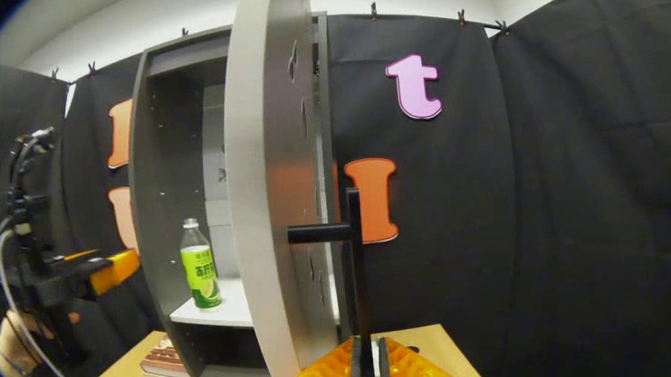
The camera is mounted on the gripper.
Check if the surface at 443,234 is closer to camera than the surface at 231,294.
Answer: No
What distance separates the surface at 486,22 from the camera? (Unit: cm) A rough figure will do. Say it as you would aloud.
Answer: Ninety-one centimetres
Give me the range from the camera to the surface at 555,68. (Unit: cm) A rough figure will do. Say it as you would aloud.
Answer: Sixty-three centimetres
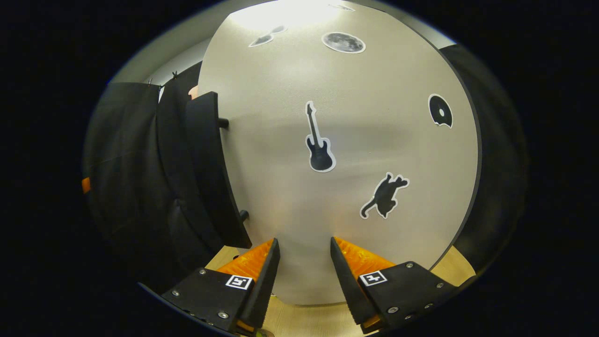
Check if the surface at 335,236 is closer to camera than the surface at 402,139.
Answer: No
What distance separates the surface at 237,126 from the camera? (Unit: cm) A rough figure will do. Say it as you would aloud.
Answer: Thirteen centimetres
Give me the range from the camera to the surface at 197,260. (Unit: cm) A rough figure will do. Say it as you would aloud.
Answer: Fifty-three centimetres
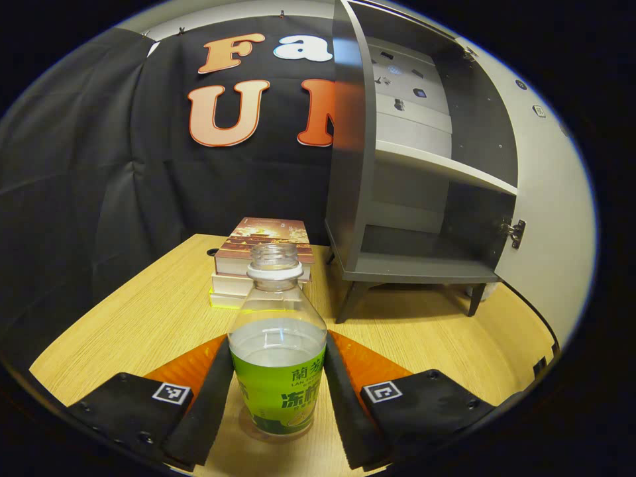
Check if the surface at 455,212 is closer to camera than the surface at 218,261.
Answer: No
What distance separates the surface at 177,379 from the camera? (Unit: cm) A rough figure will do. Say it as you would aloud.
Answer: Six centimetres
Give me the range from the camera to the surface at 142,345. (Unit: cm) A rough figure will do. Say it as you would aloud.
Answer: Twenty-one centimetres
